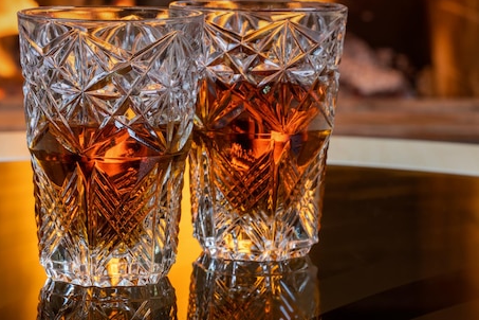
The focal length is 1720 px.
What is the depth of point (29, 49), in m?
0.661
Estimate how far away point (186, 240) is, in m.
0.729
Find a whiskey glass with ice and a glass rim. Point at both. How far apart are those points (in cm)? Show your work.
Whiskey glass with ice: at (109, 136), depth ~ 64.7 cm
Glass rim: at (102, 10), depth ~ 67.9 cm
Offset in the image plane ~ 4.9 cm
Depth offset = 67.9 - 64.7 = 3.2 cm
Distance = sqrt(offset in the image plane**2 + depth offset**2) = sqrt(4.9**2 + 3.2**2) = 5.9 cm
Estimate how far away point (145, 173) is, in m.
0.655
